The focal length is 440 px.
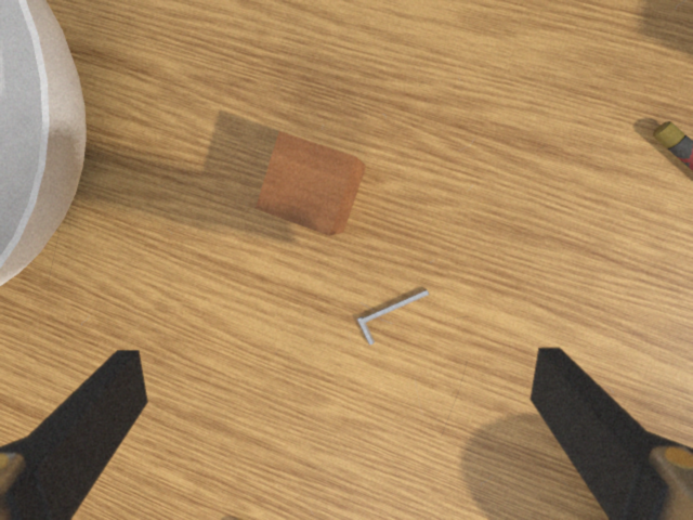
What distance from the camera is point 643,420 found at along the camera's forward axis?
7.89 inches

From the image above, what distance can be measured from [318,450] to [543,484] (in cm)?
11.2

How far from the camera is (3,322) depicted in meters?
0.25

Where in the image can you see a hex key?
(387, 310)

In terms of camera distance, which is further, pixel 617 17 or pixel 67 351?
pixel 67 351

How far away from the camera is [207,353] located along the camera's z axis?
23.4cm

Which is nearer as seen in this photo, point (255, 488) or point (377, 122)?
point (377, 122)

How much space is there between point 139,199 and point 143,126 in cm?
3.8

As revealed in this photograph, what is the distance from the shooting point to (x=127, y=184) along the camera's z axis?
23.2 cm

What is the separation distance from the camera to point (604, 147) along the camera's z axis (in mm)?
192

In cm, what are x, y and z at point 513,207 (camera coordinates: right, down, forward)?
(7.7, -2.4, 20.1)

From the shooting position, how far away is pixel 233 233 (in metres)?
0.23

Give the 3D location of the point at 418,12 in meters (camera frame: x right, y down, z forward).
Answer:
(0.033, -0.113, 0.199)

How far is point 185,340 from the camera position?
0.772ft

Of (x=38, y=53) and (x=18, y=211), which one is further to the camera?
(x=18, y=211)

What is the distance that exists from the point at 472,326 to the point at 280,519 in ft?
0.49

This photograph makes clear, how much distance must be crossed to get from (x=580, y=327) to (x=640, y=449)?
128 mm

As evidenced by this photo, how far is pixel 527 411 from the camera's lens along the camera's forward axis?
0.21 m

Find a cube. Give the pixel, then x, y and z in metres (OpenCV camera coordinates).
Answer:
[310, 184], at (-0.015, -0.031, 0.181)
